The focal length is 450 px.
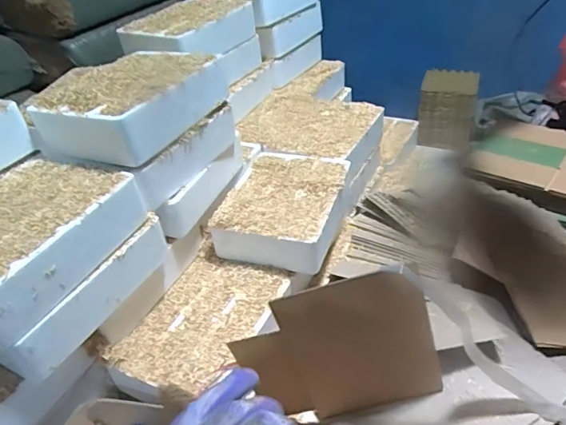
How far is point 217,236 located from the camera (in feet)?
2.48

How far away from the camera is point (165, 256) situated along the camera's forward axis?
690 mm

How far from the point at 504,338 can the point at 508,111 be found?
232.7cm

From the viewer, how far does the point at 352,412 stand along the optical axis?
66.7 cm

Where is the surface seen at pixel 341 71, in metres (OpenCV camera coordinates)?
(0.164, -0.394, 1.263)

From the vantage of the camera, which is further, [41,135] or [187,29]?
[187,29]

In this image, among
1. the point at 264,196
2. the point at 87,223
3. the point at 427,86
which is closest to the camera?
the point at 87,223

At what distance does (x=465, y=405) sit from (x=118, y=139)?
583mm

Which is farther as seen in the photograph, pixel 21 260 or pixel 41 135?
pixel 41 135

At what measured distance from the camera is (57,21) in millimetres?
1723

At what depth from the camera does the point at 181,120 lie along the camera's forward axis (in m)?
0.65

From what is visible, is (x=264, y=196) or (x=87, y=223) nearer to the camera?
(x=87, y=223)

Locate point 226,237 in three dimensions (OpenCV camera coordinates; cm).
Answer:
(-9.4, 4.2, 75.0)

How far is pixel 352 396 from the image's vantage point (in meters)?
0.66

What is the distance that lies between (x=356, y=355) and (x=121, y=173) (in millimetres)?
394

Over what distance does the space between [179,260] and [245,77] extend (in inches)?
18.49

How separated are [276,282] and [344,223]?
0.872 ft

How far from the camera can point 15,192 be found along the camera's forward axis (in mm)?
583

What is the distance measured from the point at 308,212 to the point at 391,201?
0.871 ft

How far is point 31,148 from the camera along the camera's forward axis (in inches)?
26.02

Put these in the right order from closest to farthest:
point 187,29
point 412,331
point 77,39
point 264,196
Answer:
1. point 412,331
2. point 264,196
3. point 187,29
4. point 77,39

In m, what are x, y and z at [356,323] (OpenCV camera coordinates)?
(0.094, 0.142, 0.579)

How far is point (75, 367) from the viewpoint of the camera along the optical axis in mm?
583
